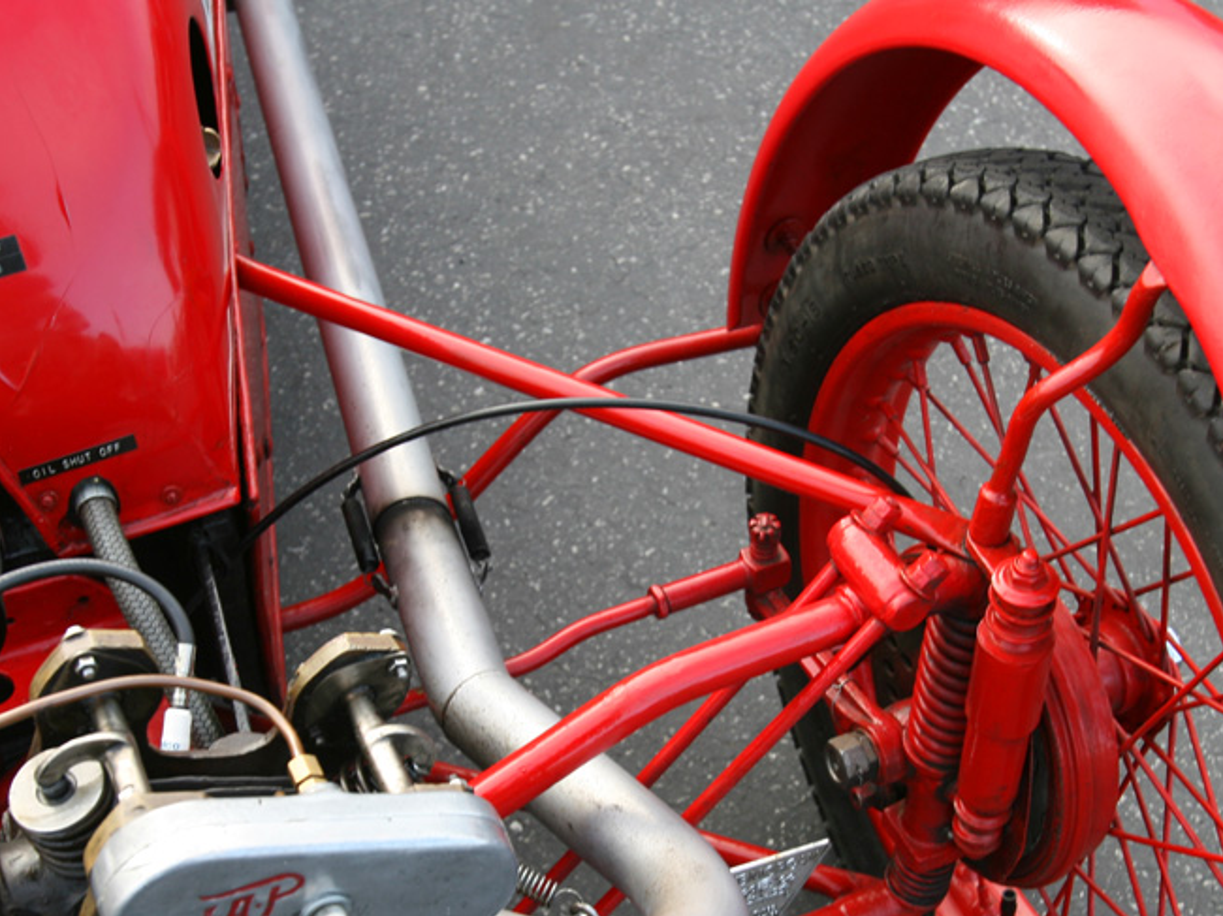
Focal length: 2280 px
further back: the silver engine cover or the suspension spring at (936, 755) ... The suspension spring.
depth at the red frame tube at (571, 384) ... 1.49 m.
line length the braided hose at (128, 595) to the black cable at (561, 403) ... 0.32 m.
